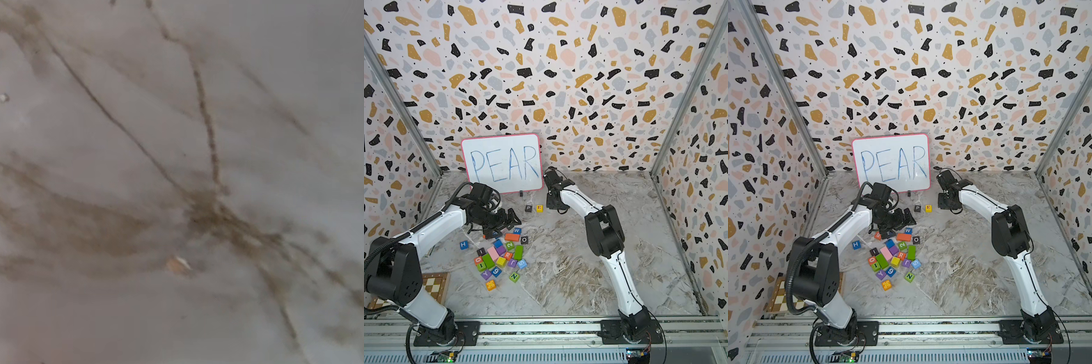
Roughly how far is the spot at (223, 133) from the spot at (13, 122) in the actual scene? 5.2 cm
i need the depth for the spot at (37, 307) 11.4 cm
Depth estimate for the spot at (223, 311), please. 12.7 cm
